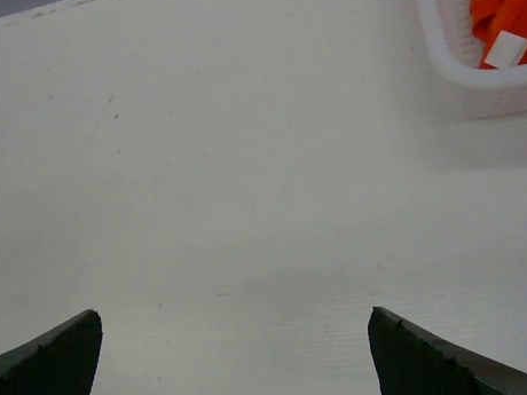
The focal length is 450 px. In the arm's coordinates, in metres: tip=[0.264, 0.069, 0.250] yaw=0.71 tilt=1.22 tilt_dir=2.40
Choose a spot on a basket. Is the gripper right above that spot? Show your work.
Basket: pixel (459, 70)
Going straight down, the gripper lands at: (329, 368)
Gap right in the picture ≈ 0.112 m
Gap up in the picture ≈ 0.184 m
Picture right, in the arm's axes = (cos(yaw), sin(yaw)) = (cos(0.71), sin(0.71)) = (0.758, 0.652)
Picture up, in the arm's axes = (-sin(yaw), cos(yaw)) = (-0.652, 0.758)
Move = gap right × picture right + gap up × picture up = 0.112 × (0.758, 0.652) + 0.184 × (-0.652, 0.758) = (-0.035, 0.212) m
New position = tip + move = (0.264, 0.069) + (-0.035, 0.212) = (0.229, 0.281) m
Distance to move = √((-0.035)² + 0.212²) = 0.215 m
Lined up (within 0.02 m)? 0.215 ≥ 0.02, so no
